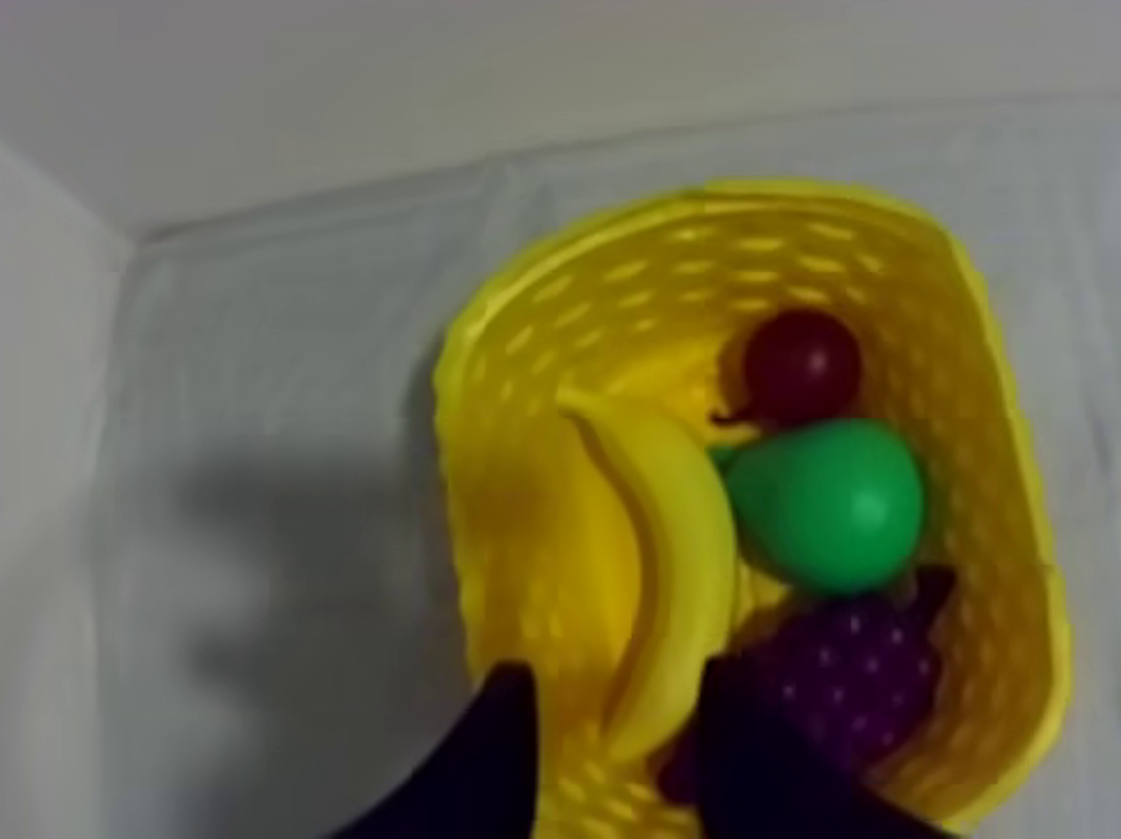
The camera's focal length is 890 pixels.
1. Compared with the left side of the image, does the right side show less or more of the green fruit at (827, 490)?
more
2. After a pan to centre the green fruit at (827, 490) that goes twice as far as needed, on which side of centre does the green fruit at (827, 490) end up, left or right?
left
